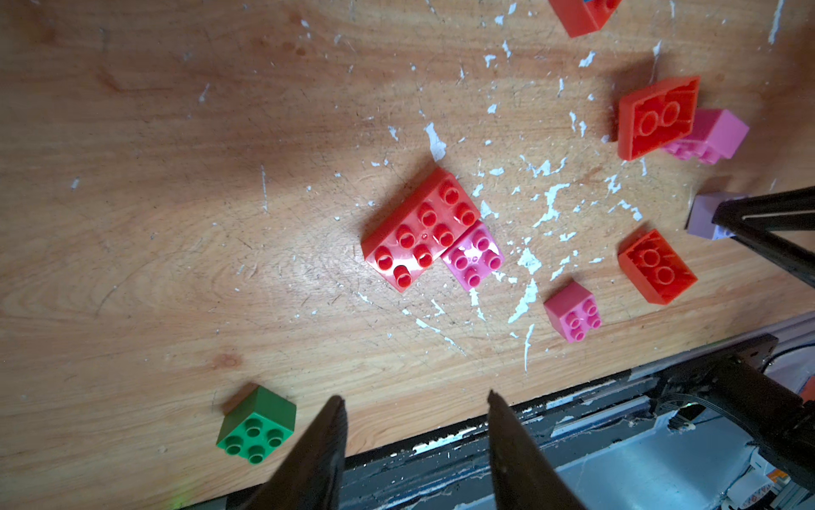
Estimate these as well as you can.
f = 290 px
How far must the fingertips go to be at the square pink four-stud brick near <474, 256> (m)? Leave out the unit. 0.10
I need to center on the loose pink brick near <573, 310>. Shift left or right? right
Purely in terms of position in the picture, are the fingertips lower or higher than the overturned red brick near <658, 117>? Lower
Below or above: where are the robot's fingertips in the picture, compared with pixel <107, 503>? Above
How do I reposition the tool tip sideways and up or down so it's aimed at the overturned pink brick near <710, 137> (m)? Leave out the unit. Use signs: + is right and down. [0.18, -0.06]
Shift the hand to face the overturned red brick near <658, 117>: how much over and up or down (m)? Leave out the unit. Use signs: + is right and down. [0.14, -0.08]
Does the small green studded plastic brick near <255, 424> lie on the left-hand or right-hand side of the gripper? left
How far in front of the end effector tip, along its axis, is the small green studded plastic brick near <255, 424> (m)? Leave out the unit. 0.04
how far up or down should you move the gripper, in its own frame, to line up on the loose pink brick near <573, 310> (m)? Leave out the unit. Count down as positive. 0.05
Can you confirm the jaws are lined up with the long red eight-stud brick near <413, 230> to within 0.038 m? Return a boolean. True
